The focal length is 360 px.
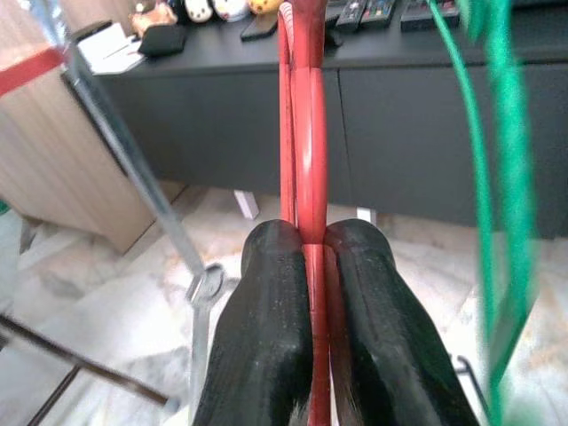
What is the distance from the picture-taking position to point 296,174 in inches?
3.91

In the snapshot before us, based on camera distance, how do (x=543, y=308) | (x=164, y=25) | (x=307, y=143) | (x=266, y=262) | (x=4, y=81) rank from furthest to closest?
(x=164, y=25)
(x=543, y=308)
(x=4, y=81)
(x=307, y=143)
(x=266, y=262)

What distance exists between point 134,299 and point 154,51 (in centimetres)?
66.6

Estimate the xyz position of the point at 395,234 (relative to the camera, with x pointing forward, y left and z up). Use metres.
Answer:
(0.987, -0.291, -0.061)

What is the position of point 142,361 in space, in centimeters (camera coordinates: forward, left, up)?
(88.4, 35.9, -36.7)

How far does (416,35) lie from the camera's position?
1.856ft

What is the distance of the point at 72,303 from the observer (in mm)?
1076

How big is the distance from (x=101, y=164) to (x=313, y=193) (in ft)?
3.688

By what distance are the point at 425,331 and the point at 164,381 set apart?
913 millimetres

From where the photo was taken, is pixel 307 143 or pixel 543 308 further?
pixel 543 308

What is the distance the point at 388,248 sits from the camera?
0.278 feet

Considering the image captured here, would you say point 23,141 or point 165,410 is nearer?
point 165,410

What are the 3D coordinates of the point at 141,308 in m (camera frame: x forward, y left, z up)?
(1.002, 0.408, -0.267)

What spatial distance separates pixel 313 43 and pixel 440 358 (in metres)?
0.079

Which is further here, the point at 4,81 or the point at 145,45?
the point at 145,45

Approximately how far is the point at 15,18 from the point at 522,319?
3.752ft

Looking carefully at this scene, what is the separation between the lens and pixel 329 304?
89 mm

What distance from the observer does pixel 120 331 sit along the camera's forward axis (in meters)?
0.961

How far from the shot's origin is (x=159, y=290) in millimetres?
1033

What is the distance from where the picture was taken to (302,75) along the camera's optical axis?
3.88 inches

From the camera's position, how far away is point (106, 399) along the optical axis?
0.834 metres

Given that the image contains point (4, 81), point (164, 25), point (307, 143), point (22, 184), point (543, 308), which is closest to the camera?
point (307, 143)

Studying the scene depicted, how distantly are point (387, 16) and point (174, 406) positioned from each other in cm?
89.0
